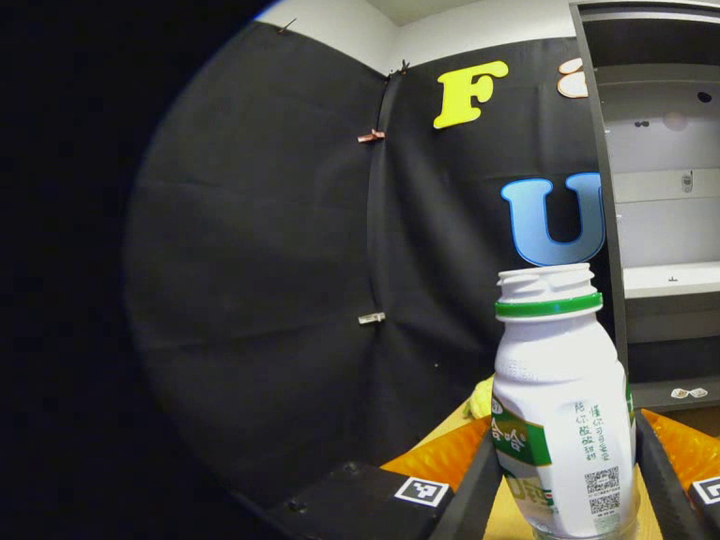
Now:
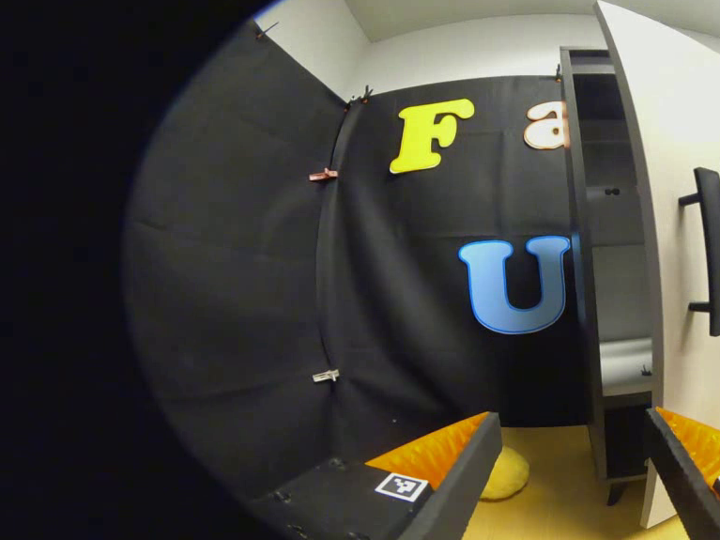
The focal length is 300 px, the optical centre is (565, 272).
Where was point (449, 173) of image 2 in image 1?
[489, 124]
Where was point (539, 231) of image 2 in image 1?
[577, 169]
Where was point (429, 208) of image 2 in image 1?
[471, 156]
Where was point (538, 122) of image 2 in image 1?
[570, 75]
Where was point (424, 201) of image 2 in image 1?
[467, 150]
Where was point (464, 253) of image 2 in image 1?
[506, 191]
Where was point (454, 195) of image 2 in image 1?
[495, 143]
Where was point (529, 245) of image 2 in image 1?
[569, 182]
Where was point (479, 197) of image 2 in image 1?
[518, 143]
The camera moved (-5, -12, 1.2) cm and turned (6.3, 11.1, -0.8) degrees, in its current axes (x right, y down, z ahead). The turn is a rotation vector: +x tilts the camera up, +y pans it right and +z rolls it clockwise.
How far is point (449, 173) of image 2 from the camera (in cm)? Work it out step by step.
In image 1: (489, 124)
Lens distortion: too large to triangulate
Depth by eye ≈ 85.4 cm
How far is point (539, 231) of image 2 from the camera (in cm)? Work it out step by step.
In image 1: (577, 169)
Lens distortion: too large to triangulate
Depth by eye ≈ 87.9 cm
